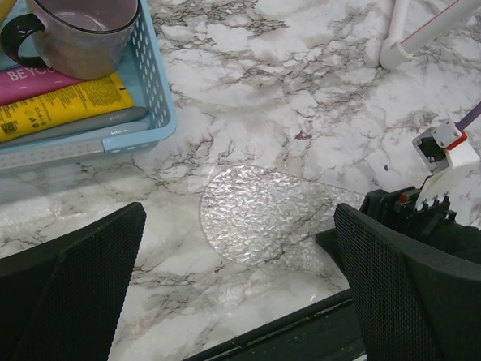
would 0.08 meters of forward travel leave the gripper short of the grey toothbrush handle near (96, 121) Yes
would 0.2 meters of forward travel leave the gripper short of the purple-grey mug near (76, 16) Yes
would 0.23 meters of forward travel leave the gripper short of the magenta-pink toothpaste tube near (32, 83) No
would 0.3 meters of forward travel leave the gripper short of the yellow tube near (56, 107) No
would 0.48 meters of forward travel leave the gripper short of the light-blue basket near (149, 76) No
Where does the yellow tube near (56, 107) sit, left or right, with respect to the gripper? Left
